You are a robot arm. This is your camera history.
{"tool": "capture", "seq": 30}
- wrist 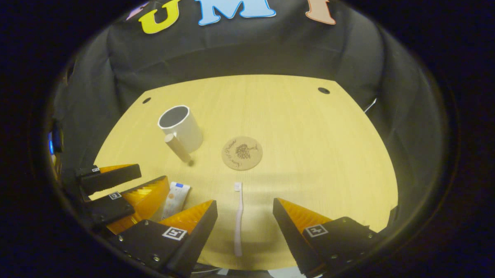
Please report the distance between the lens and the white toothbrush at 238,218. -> approximately 18.4 centimeters
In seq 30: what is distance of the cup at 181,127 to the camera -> approximately 22.4 centimeters
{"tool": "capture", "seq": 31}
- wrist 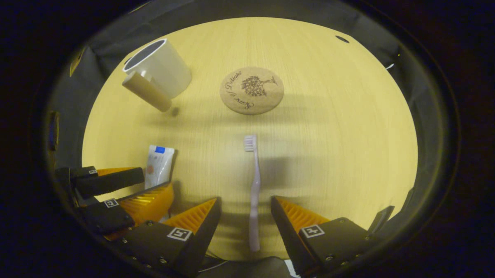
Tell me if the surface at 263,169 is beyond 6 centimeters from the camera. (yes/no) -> yes
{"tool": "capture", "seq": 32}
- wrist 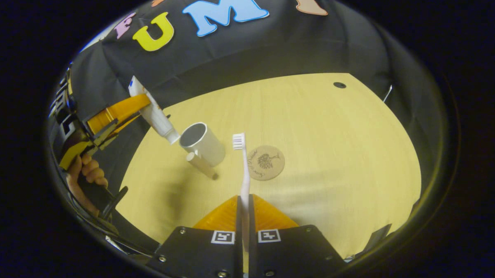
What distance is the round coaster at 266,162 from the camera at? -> approximately 27.2 centimeters
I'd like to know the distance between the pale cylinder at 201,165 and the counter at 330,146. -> approximately 27.7 centimeters
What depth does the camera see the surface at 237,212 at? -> approximately 10.1 centimeters
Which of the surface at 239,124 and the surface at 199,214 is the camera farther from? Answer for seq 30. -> the surface at 239,124
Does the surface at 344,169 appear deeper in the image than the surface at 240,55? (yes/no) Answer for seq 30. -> no
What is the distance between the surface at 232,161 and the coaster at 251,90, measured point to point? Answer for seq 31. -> approximately 10.5 centimeters
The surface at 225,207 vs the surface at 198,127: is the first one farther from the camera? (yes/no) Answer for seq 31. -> no
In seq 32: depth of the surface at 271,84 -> approximately 53.3 centimeters
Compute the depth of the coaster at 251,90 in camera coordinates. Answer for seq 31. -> approximately 16.3 centimeters
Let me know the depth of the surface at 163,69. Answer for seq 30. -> approximately 55.1 centimeters
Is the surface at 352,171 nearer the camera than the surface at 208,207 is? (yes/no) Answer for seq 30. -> no
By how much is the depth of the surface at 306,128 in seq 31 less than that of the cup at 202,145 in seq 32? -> 9.8 centimeters
